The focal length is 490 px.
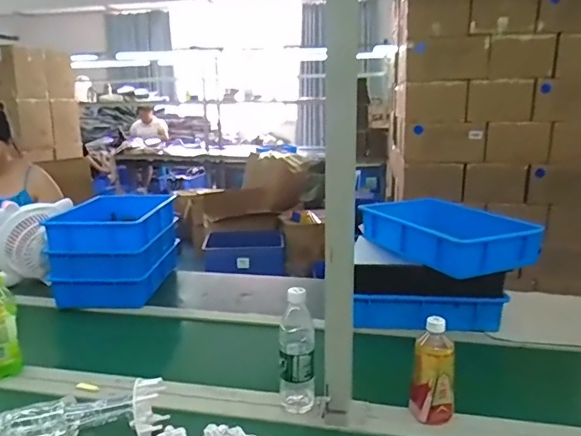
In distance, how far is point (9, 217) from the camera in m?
1.444

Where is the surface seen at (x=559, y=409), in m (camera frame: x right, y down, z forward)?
(0.694, 0.495, 1.268)

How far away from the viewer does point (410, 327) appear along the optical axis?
118.9cm

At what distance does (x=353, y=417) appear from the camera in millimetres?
856

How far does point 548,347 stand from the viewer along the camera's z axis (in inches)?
46.08

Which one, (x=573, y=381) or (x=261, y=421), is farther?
(x=573, y=381)

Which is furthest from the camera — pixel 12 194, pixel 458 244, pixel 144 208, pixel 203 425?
pixel 12 194

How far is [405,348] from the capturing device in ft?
3.968

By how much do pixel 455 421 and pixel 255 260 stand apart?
2.160m

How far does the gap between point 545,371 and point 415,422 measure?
54.5cm

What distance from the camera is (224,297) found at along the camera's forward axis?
1570mm

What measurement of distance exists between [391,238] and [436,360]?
1.687 feet

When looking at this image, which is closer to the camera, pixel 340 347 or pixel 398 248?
pixel 340 347

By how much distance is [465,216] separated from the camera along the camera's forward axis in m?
1.286

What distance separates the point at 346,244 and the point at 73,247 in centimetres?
85.5

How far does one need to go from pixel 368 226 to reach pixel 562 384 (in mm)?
627

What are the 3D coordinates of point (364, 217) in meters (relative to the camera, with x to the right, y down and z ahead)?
(0.206, -0.001, 1.373)

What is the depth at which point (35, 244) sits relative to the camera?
1483mm

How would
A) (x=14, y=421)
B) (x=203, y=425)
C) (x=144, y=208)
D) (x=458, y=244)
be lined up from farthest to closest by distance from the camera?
(x=144, y=208)
(x=458, y=244)
(x=203, y=425)
(x=14, y=421)

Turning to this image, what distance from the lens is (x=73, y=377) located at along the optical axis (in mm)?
1022

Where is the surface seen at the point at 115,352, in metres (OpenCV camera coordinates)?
(-0.511, 0.392, 1.433)

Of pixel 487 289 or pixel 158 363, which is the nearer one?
pixel 487 289

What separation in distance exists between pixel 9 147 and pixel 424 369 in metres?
1.784
